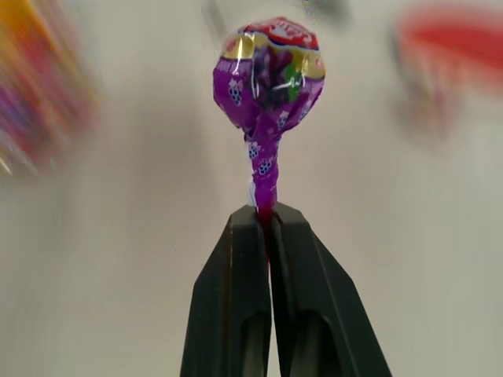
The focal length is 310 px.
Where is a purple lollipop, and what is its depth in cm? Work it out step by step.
Location: (269, 74)
Endpoints: (213, 90), (296, 125)
Size in the image = √((296 - 213)² + (125 - 90)²) = 90 px
Actual size ≈ 2.4 cm
Distance = focal length · actual size / size in the image = 310 · 2.4 / 90 = 8.3 cm
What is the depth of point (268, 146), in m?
0.084
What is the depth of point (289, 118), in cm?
8.2
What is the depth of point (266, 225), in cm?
9.0
